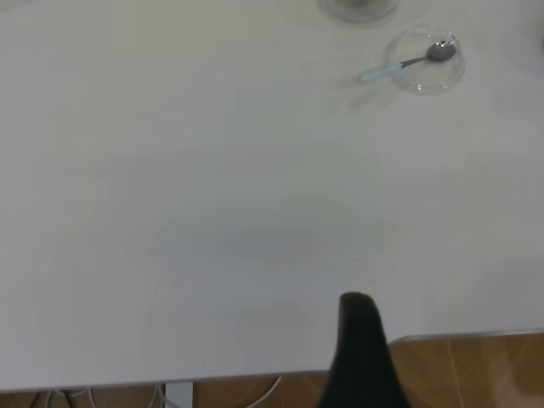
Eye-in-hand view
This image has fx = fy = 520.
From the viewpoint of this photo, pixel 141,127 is 21.8 inches away.
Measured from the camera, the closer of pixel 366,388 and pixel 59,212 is pixel 366,388.
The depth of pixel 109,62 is 23.3 inches.
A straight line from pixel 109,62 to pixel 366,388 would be 22.8 inches long.
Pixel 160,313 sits 18.5 inches from the camera.
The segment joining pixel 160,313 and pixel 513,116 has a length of 16.3 inches.
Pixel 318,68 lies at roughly 23.1 inches from the camera.
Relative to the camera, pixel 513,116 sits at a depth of 21.9 inches.
